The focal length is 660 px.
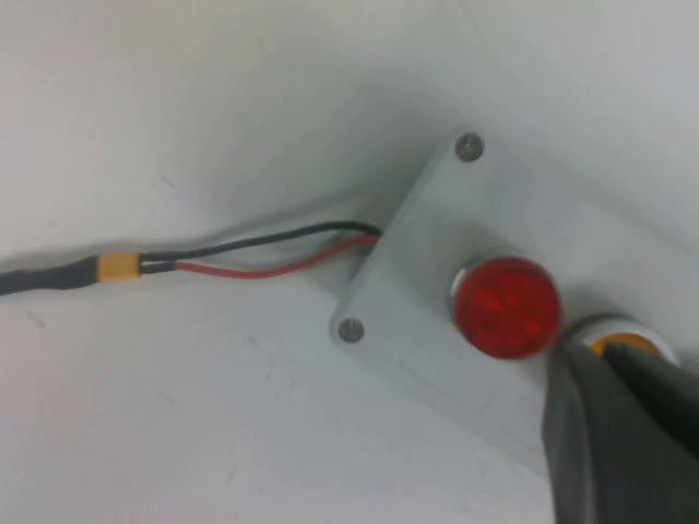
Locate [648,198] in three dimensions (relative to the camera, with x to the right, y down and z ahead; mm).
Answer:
(109, -25, 235)

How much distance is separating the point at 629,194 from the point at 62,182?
0.211 meters

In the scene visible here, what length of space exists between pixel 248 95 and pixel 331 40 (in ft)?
0.118

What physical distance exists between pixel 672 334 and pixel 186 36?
0.189 meters

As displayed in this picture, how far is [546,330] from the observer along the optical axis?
166 millimetres

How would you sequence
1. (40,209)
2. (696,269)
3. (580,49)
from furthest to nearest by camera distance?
(40,209)
(580,49)
(696,269)

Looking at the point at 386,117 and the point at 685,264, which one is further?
the point at 386,117

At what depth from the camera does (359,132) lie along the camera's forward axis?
242 mm

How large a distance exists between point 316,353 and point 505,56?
0.129 m

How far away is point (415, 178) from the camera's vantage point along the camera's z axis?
243 mm

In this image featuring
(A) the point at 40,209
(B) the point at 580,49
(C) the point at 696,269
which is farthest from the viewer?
(A) the point at 40,209

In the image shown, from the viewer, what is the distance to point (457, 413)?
0.616 ft

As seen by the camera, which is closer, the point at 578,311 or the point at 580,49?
the point at 578,311

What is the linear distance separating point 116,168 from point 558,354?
19.4cm

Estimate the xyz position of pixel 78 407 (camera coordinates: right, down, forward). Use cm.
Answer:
(-10.7, 5.6, 27.0)

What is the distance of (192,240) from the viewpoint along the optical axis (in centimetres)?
25.5

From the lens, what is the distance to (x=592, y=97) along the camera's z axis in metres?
0.231

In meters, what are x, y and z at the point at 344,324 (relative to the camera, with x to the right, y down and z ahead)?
(0.001, 0.016, 0.187)

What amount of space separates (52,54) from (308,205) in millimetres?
111

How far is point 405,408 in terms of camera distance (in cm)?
25.7

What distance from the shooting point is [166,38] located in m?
0.243

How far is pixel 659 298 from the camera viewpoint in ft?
0.577

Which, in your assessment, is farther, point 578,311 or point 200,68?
point 200,68
